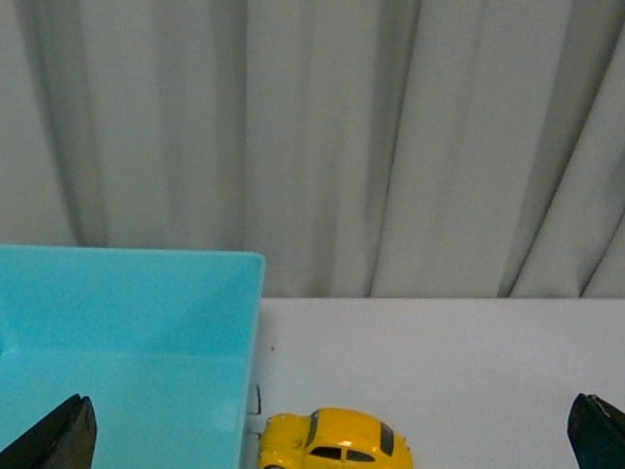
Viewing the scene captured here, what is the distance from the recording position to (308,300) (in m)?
0.599

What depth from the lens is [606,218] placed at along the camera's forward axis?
22.79 inches

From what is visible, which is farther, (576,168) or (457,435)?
(576,168)

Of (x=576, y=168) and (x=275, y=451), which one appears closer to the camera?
(x=275, y=451)

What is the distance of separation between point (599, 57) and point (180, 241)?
0.388 m

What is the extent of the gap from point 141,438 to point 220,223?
0.700 ft

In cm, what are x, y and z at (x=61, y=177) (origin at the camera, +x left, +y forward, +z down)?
(22.0, 50.9, -5.0)

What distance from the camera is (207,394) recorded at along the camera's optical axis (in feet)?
1.522

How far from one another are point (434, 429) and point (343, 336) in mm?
129

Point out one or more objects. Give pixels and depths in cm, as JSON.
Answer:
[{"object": "turquoise bin", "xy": [107, 358], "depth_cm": 49.4}, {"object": "yellow beetle toy", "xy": [336, 450], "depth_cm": 38.2}]

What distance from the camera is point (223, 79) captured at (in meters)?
0.487

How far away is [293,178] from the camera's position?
0.532 meters

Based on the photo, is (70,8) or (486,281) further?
(486,281)

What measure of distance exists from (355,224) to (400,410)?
0.178 meters

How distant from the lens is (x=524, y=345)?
21.88 inches

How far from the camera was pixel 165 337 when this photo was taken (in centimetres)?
49.4

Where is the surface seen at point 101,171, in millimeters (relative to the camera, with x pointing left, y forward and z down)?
(184, 511, -55)

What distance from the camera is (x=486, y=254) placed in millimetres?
580
